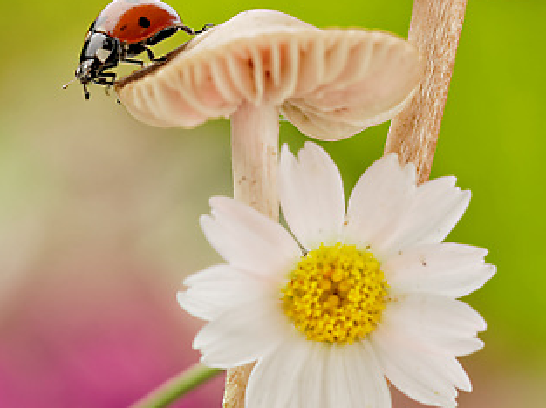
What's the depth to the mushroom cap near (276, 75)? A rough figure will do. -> 4 inches or so.
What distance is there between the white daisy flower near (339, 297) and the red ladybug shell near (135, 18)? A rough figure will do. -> Looks like 1 inch.
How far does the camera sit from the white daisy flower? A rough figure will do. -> I'd say 4 inches.
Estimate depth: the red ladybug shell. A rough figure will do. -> Around 4 inches.
